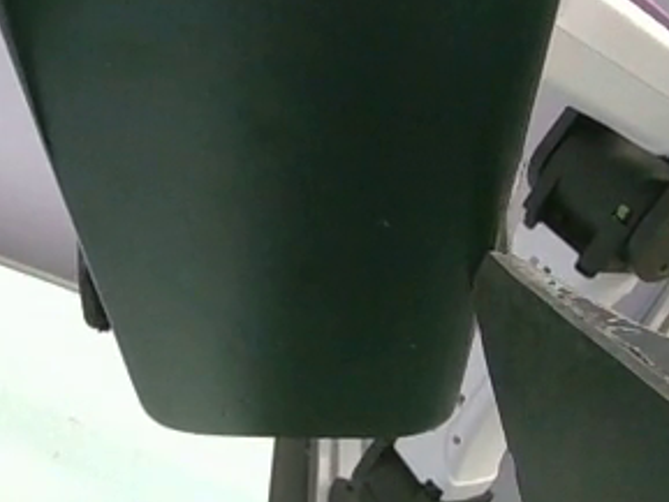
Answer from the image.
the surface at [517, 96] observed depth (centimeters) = 12.0
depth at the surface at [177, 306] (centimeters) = 16.4
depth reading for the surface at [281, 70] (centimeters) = 11.4
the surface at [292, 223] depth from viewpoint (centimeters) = 14.2
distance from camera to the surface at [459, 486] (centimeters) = 62.5
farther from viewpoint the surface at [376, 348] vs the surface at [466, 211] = surface at [376, 348]
